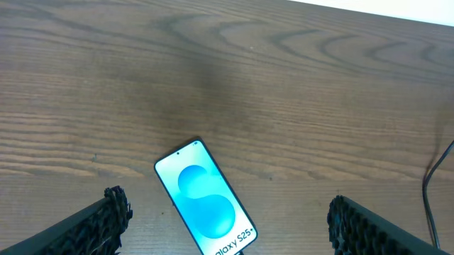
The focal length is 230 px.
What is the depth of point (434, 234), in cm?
36.3
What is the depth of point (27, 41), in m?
0.342
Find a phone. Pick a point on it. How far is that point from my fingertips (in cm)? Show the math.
Where the fingertips would meet: pixel (226, 209), depth ~ 9.5 cm
Phone: pixel (210, 208), depth ~ 30.7 cm
Ahead = object depth - fingertip depth = 30.7 - 9.5 = 21.2 cm
Right of the fingertips ~ -2.4 cm
Down from the fingertips ~ 7.5 cm
Total distance = sqrt(ahead**2 + right**2 + down**2) = sqrt(21.2**2 + (-2.4)**2 + 7.5**2) = 22.6 cm
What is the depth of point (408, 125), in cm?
42.3
